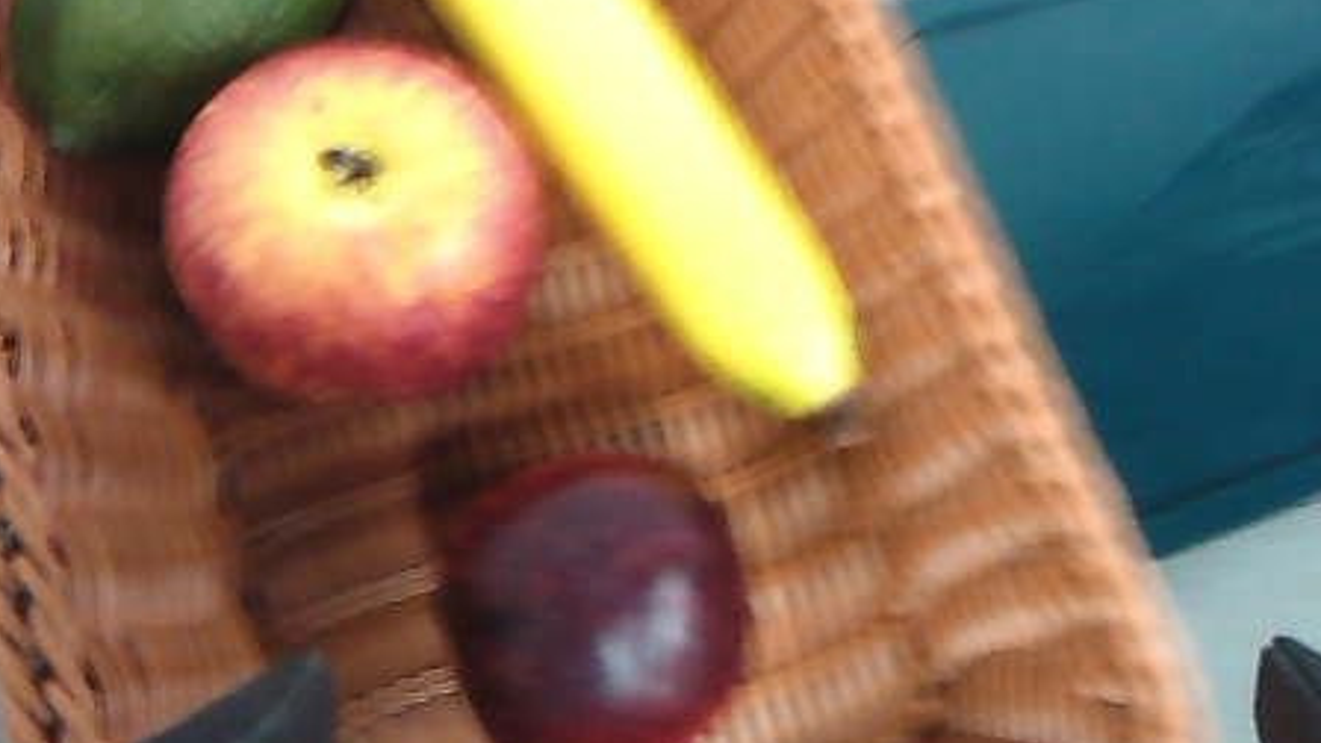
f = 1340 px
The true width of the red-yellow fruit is 0.068m.
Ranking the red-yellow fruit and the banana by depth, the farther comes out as the banana.
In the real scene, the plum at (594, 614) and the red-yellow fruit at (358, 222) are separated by 0.081m, point to point.
